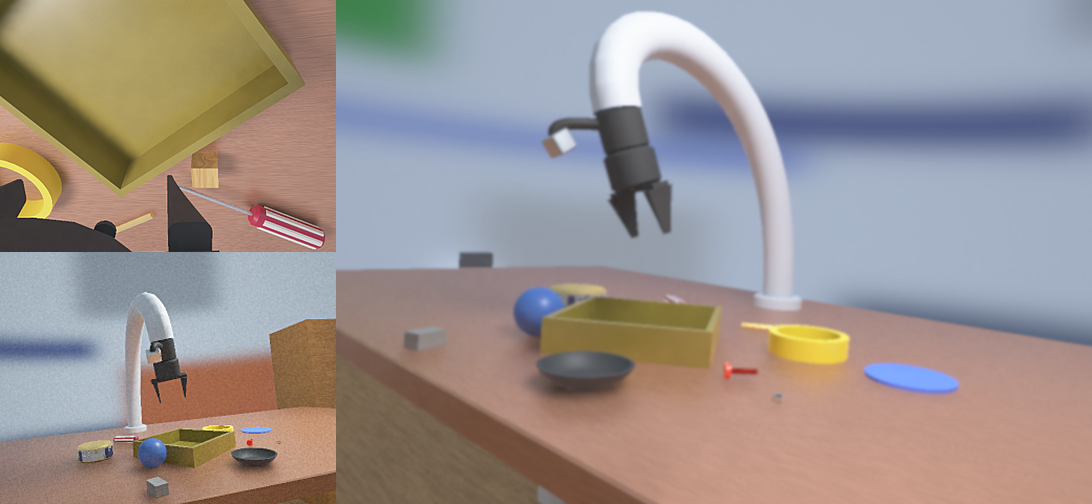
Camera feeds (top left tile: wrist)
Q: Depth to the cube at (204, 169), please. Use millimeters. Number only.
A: 252
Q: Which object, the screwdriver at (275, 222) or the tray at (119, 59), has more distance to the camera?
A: screwdriver
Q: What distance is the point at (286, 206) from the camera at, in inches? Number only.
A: 11.7
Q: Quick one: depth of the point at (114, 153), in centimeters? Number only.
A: 27.7
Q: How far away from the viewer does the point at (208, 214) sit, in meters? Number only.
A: 0.319
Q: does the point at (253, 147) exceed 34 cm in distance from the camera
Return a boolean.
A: false
